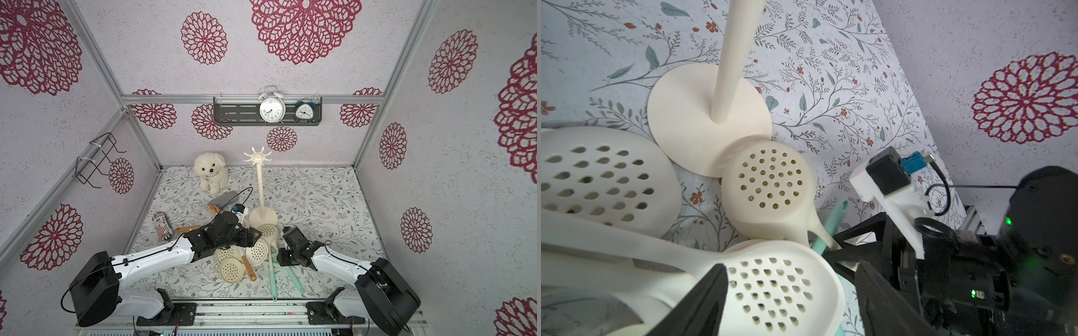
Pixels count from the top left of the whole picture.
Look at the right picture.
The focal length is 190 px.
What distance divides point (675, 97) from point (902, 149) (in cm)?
41.7

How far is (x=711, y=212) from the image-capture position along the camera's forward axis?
19.9 centimetres

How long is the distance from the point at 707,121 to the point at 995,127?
63.2cm

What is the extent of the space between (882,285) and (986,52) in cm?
61.0

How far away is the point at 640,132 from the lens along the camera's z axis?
0.190 meters

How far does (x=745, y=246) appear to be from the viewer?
16.7cm

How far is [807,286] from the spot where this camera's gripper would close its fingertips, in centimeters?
9.0

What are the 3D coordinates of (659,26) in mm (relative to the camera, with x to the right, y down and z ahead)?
(-165, -158, 226)

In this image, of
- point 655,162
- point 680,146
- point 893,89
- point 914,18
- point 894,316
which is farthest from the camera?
point 914,18

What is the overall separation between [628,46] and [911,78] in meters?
0.645

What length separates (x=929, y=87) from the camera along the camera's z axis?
533mm

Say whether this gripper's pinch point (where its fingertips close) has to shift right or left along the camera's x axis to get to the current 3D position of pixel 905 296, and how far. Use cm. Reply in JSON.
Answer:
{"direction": "right", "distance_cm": 9.3}

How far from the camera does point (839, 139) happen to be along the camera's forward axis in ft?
1.054

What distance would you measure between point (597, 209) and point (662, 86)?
133mm

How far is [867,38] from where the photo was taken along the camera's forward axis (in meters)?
0.448

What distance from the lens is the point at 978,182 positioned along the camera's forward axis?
509 millimetres

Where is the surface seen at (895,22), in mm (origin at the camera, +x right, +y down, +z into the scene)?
(293, -397, 552)

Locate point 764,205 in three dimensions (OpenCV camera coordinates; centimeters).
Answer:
(-3.1, 3.6, 18.2)

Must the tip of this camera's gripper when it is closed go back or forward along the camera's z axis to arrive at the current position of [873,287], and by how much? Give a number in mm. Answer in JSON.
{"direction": "back", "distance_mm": 19}

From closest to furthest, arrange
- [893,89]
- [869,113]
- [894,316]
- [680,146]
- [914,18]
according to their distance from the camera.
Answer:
[894,316] < [680,146] < [869,113] < [893,89] < [914,18]

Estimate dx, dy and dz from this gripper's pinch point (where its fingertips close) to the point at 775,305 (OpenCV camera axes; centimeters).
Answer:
(-1.9, 6.6, 7.3)

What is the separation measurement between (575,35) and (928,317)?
46.0 cm

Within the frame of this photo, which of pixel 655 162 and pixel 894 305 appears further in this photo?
pixel 655 162

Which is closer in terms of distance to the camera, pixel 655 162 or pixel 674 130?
pixel 655 162

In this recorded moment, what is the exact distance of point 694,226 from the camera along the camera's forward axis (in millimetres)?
189

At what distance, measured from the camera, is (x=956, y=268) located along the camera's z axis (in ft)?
0.517

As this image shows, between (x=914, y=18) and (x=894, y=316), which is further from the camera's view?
(x=914, y=18)
